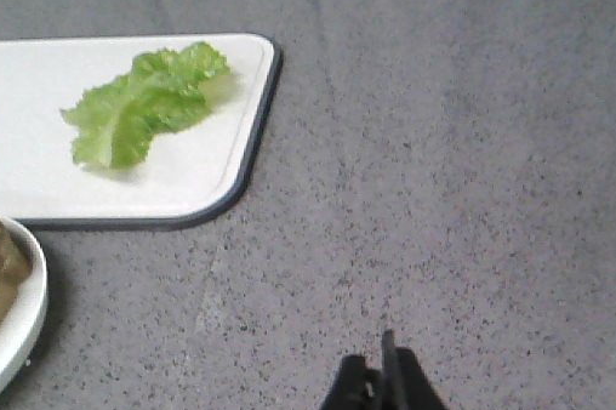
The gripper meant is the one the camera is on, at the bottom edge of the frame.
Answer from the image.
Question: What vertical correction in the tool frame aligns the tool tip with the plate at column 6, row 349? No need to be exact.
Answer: 4 inches down

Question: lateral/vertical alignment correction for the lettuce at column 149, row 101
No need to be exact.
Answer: 7 inches to the left, 0 inches up

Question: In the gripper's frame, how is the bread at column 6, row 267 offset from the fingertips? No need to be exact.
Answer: 9 inches to the left, 3 inches down, 9 inches forward

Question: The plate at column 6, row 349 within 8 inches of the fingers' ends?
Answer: No

